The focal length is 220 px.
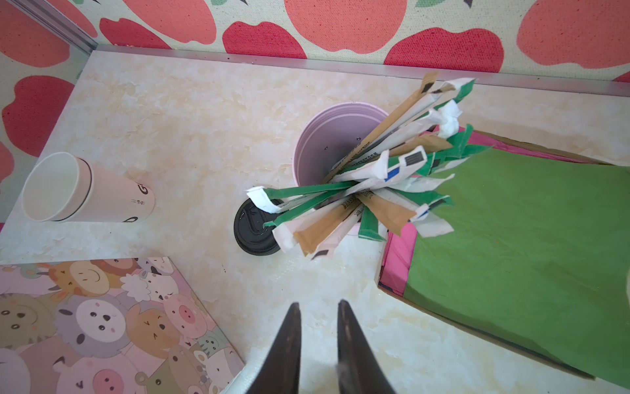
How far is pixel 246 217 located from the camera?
1.087ft

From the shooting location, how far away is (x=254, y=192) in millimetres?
128

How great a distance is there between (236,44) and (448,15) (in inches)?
14.44

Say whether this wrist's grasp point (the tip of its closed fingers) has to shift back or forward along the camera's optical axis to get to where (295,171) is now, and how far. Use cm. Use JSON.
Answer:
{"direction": "forward", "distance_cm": 10.4}

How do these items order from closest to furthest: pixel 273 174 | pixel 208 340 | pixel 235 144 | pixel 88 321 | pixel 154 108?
pixel 88 321, pixel 208 340, pixel 273 174, pixel 235 144, pixel 154 108

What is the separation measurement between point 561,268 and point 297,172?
11.45 inches

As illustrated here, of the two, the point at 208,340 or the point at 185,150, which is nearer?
the point at 208,340

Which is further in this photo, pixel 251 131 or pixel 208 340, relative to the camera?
pixel 251 131

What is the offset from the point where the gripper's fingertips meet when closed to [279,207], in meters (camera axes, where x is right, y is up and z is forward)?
(-0.023, 0.041, 0.040)

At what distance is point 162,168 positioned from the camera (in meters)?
0.416

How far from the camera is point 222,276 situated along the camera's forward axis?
34.8 cm

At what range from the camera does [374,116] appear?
20.8 cm

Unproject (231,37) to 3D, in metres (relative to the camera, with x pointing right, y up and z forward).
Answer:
(-0.164, 0.271, 0.421)

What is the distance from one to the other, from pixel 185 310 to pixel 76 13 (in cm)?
64.1

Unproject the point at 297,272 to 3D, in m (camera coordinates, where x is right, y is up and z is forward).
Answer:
(-0.029, -0.116, 0.331)

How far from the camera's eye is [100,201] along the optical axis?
30.9 cm

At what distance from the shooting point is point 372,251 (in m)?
0.320

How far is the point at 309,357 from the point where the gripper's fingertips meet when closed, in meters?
0.264

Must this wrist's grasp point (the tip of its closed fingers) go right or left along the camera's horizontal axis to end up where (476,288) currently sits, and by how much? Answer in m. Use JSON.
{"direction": "right", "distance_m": 0.176}

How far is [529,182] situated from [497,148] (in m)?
0.051

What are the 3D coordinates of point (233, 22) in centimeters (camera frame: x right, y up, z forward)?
(-14.7, 27.6, 38.9)

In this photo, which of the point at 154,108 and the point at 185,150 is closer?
the point at 185,150

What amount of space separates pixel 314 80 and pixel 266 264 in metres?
0.311

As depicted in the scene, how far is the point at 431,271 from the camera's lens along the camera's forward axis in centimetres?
25.9

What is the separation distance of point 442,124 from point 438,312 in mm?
223

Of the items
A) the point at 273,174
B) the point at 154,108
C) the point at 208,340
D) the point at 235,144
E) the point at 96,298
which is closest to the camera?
the point at 96,298

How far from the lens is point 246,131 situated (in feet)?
1.328
